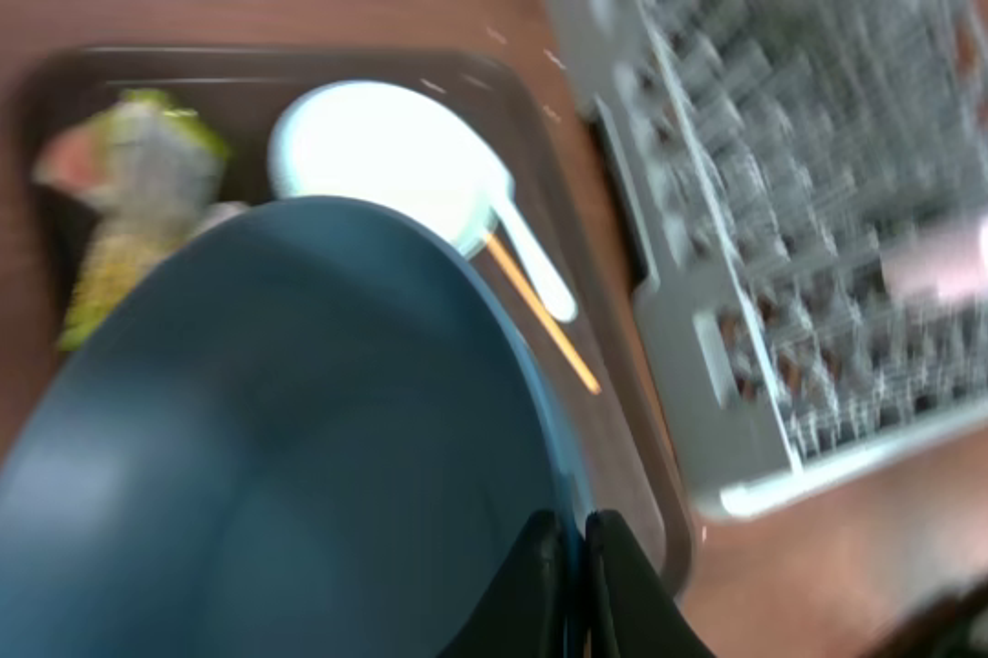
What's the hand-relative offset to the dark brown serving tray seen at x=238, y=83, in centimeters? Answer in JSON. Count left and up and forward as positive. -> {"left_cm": 20.6, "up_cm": 5.0, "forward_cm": 31.4}
